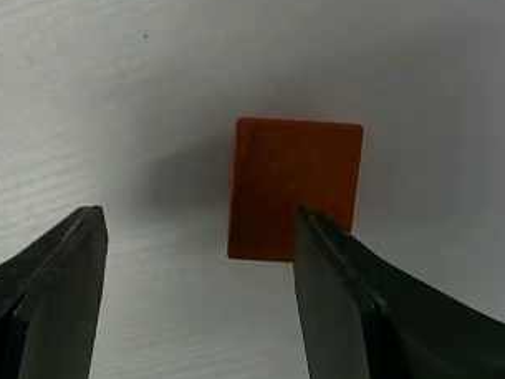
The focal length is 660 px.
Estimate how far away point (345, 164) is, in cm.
15.0
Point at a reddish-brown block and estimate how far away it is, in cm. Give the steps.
Position in the image: (293, 191)
Opposite edges: (289, 261), (299, 121)
Size in the image = √((299 - 289)² + (261 - 121)²) = 140 px
Physical size ≈ 3.3 cm
Depth = focal length × physical size / size in the image = 660 × 3.3 / 140 = 15.6 cm
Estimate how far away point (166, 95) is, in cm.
16.6
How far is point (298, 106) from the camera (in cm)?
16.6
